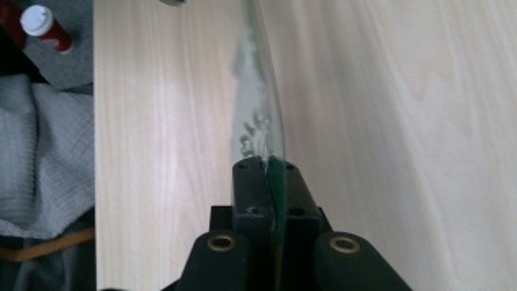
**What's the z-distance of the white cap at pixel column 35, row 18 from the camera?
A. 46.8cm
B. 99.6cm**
B

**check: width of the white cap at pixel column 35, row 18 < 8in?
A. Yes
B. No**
A

